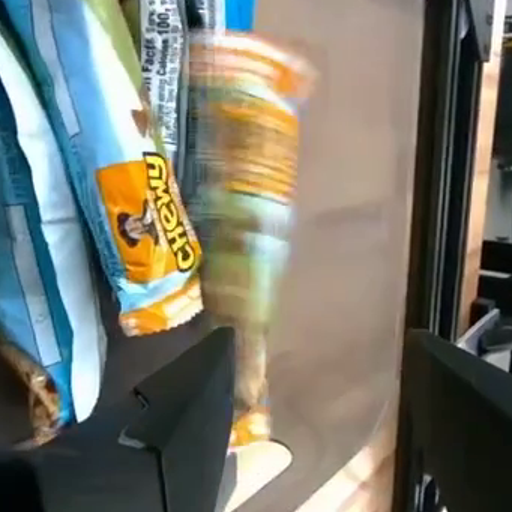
The sideways and vertical offset from the gripper's axis to the blurred orange-and-green bar at (242, 155) is 0.021 m to the left and 0.036 m up.
The forward distance from the fingertips along the approach axis to the blurred orange-and-green bar at (242, 155) is 0.055 m.
